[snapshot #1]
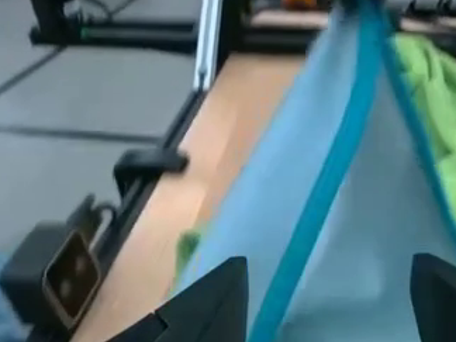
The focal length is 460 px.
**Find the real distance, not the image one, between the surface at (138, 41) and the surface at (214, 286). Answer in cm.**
59.7 centimetres.

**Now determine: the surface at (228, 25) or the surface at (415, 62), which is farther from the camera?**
The surface at (228, 25).

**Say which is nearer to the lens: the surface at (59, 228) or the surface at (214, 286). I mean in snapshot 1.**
The surface at (214, 286).

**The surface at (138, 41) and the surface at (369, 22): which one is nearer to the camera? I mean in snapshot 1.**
The surface at (369, 22).

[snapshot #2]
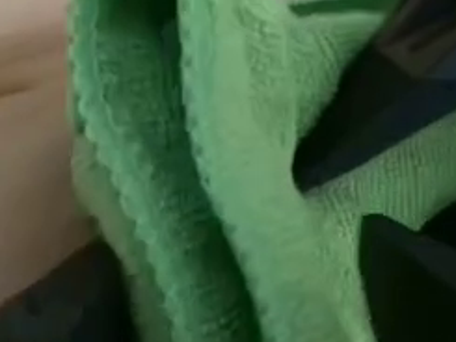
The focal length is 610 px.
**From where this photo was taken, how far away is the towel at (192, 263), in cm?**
9.0 centimetres.

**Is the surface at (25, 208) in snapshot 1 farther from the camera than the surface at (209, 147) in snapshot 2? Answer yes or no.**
Yes.

